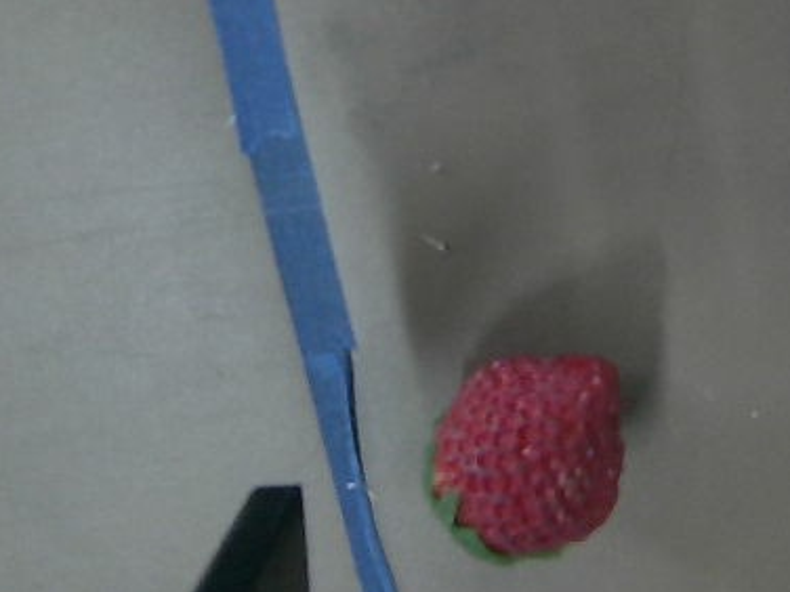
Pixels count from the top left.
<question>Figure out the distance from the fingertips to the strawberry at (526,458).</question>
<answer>about 1.9 cm</answer>
